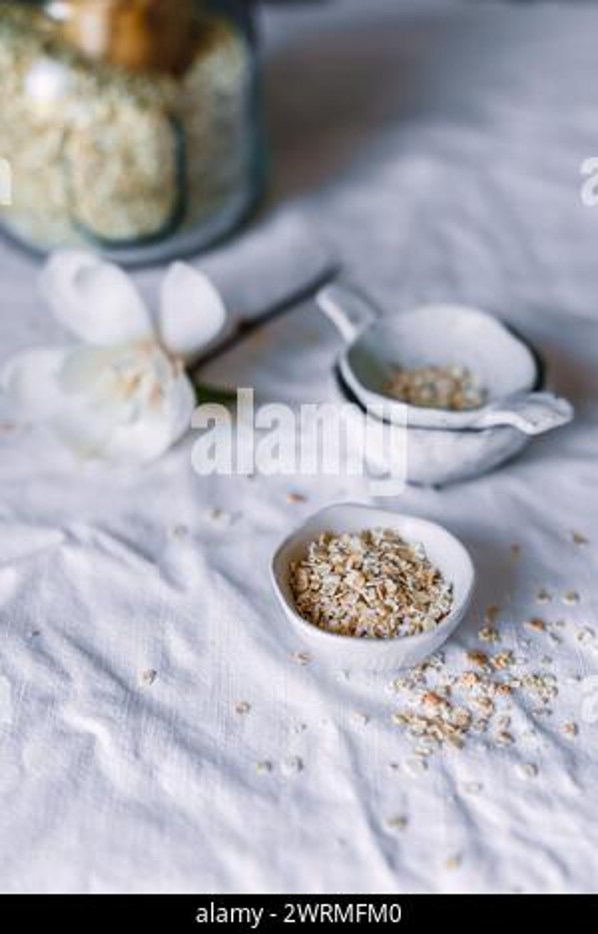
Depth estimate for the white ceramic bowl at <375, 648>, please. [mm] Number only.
611
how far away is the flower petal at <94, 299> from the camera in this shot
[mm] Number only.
727
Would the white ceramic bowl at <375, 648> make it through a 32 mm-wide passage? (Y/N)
N
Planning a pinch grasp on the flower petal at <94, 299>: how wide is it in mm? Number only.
32
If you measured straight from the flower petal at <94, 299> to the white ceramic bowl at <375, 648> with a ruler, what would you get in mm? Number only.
207
